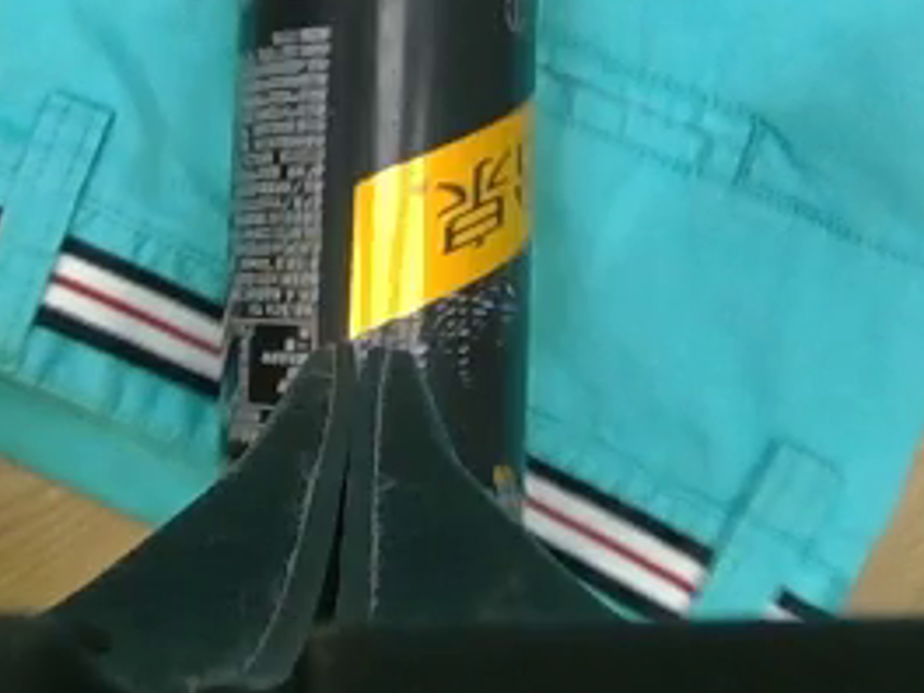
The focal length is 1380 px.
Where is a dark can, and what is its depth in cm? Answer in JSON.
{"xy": [383, 208], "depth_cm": 23.5}
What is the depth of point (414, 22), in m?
0.237
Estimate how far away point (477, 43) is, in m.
0.241
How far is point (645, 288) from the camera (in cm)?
28.1
